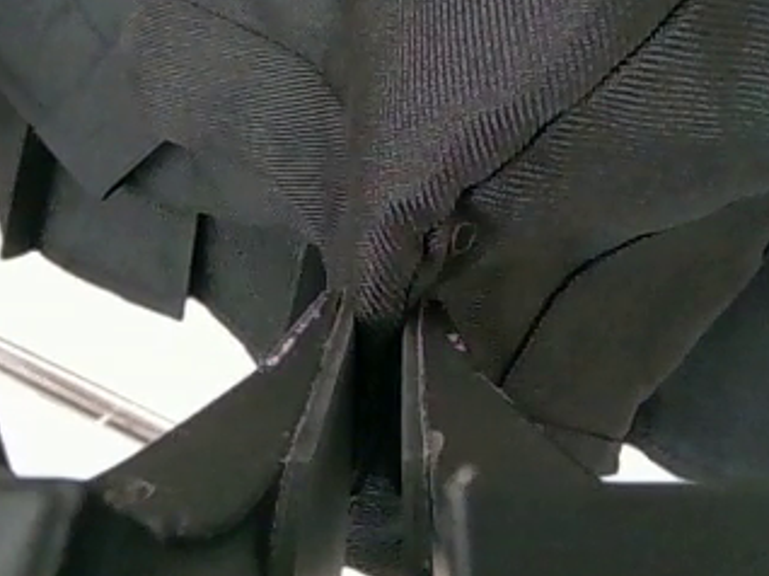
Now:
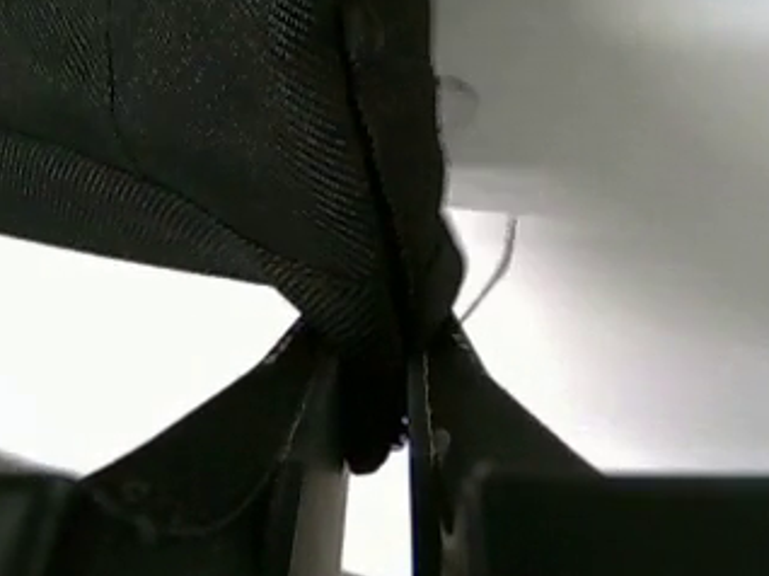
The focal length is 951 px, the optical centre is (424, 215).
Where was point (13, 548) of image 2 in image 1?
on the gripper
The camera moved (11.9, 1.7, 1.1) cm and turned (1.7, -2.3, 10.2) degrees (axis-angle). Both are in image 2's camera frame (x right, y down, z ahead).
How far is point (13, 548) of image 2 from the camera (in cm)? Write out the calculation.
Match in image 1: it moves with the camera, so can't triangulate
Depth by eye ≈ 3.3 cm
